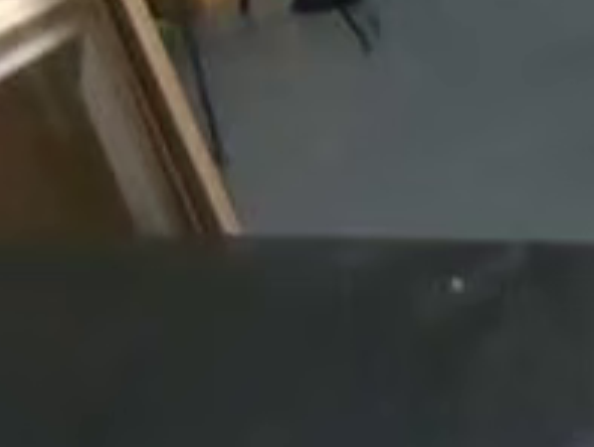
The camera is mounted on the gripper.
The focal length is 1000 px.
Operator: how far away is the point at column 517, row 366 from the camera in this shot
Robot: 14.0 in.
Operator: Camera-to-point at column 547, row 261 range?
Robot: 16.2 in.
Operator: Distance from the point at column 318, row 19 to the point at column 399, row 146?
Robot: 50.4 in.
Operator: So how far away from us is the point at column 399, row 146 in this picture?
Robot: 104.2 in.
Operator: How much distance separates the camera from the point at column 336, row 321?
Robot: 16.4 in.
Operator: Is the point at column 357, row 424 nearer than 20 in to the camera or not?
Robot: Yes.
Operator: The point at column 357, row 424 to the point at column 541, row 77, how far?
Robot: 101.7 in.
